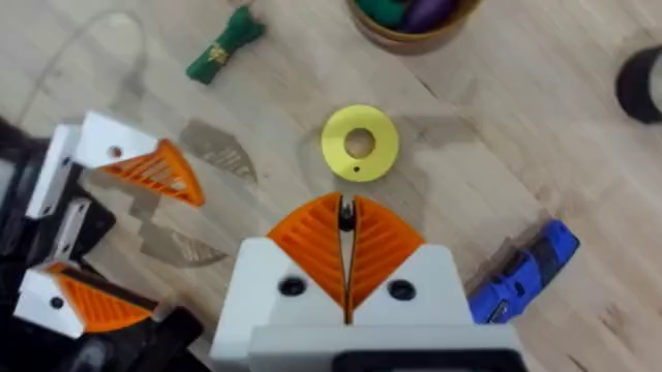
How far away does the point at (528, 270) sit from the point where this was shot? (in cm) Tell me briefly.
The point at (528, 270) sits about 43.8 cm away.
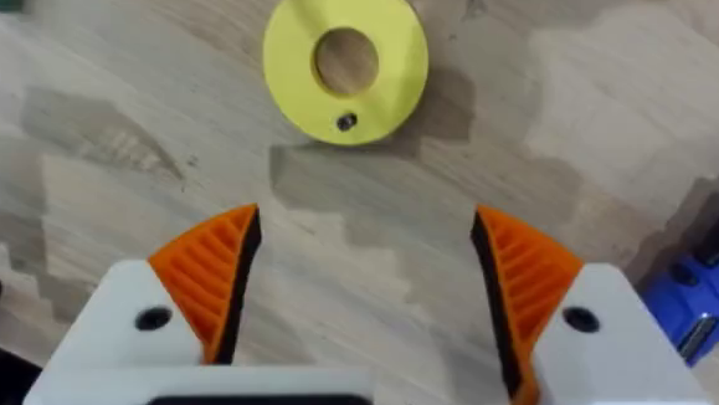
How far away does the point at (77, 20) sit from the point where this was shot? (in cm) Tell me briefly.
The point at (77, 20) sits about 25.9 cm away.
